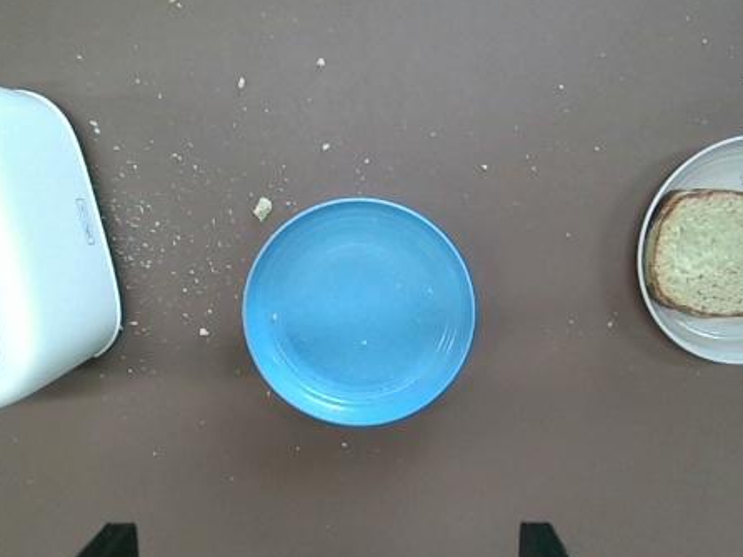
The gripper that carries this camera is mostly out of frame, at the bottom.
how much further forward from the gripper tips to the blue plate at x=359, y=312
About 16.0 inches
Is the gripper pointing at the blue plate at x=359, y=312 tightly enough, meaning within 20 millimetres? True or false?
True
